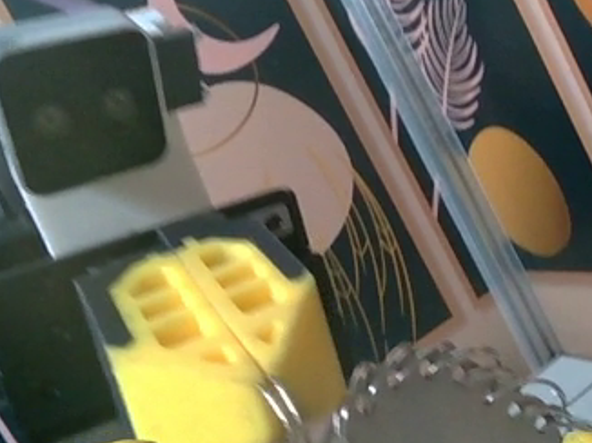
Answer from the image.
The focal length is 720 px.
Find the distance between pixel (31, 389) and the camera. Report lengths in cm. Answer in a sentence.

In this image, the depth of pixel (31, 389) is roughly 20.1 cm.

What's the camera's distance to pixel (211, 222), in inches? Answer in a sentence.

The camera is separated from pixel (211, 222) by 8.2 in.

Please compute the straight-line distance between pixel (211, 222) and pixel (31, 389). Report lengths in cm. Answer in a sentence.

A straight line from pixel (211, 222) to pixel (31, 389) would be 6.7 cm long.

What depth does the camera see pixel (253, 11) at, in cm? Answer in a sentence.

Looking through the camera, pixel (253, 11) is about 89.5 cm away.

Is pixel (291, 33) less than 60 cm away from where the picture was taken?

no

